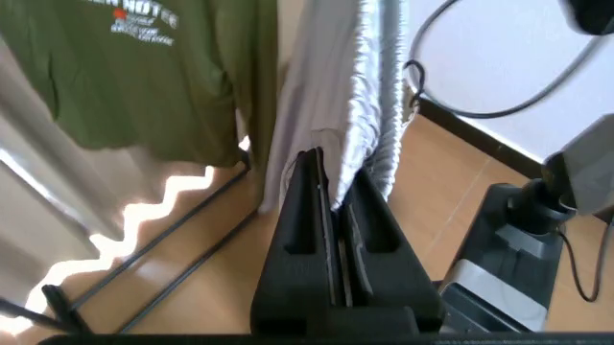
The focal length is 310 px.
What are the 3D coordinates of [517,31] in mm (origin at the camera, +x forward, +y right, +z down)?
(1024, 719, -467)

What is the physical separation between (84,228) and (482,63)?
1.448 meters

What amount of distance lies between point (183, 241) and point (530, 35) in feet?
4.391

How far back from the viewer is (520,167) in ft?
4.193

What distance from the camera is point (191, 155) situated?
0.741m

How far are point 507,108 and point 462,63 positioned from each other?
246 millimetres

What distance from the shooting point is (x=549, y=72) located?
103.8 cm

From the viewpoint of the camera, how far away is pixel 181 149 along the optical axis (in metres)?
0.726

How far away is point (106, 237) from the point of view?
95.6 centimetres

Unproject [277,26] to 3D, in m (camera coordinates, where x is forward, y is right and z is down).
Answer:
(0.465, -0.037, -0.217)

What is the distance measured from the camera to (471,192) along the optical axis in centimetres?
122.7

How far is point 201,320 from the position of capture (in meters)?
0.906

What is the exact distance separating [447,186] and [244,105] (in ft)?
3.158

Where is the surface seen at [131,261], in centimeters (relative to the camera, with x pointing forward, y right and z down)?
(99.1, -54.4, 28.9)

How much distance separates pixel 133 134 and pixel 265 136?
1.061 ft

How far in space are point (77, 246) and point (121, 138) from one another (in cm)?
41.0

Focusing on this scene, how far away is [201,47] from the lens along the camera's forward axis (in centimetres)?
49.6

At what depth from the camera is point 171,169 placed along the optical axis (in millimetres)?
1055

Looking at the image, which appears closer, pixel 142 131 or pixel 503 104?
pixel 142 131

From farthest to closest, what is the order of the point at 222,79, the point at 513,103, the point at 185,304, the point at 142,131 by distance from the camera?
the point at 513,103, the point at 185,304, the point at 142,131, the point at 222,79

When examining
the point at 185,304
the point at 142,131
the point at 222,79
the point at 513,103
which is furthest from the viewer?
the point at 513,103

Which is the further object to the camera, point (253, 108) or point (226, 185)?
point (226, 185)

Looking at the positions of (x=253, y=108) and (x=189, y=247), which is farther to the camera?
(x=189, y=247)
